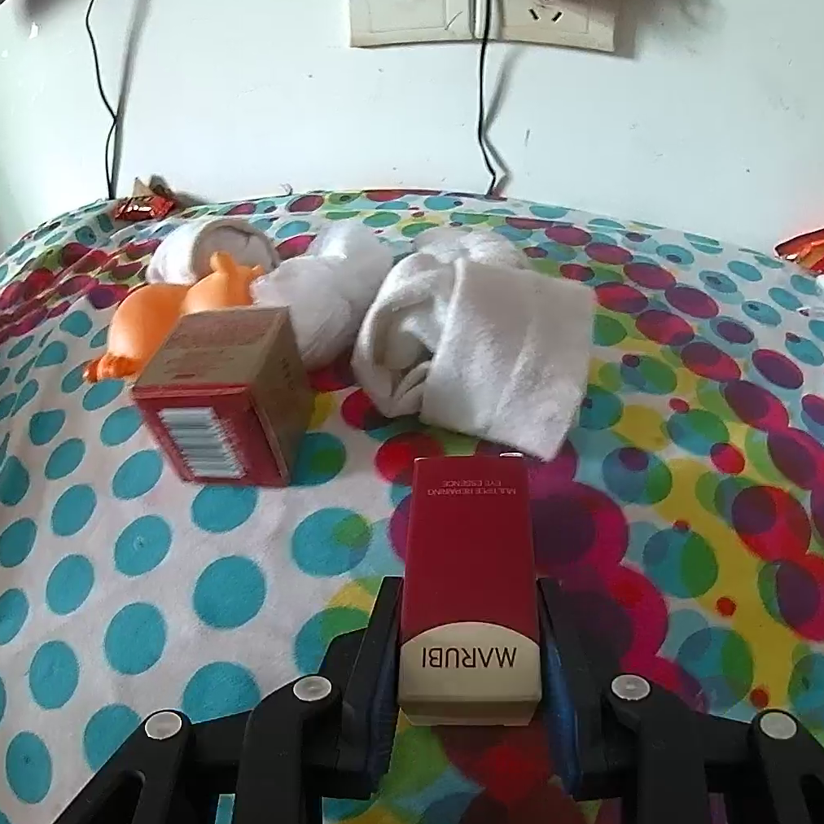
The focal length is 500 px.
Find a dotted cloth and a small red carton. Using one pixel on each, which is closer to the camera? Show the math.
Dotted cloth: pixel (784, 506), depth ≈ 15.1 cm
Small red carton: pixel (471, 660), depth ≈ 9.3 cm
Comparison: 9.3 < 15.1
Answer: small red carton
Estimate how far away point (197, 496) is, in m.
0.157
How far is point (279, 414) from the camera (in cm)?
14.9
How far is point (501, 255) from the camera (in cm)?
18.8
